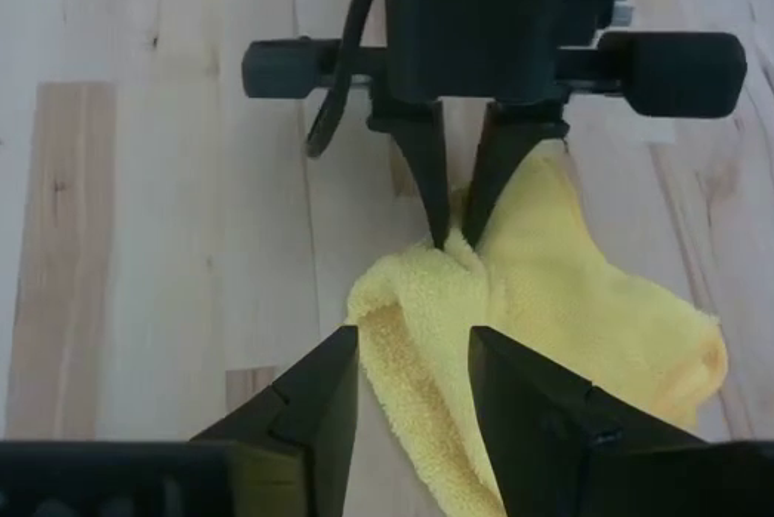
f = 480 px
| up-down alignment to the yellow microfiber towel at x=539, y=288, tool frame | down 4 cm |
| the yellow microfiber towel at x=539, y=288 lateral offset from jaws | right 7 cm |
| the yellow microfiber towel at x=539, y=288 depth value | 23 cm |
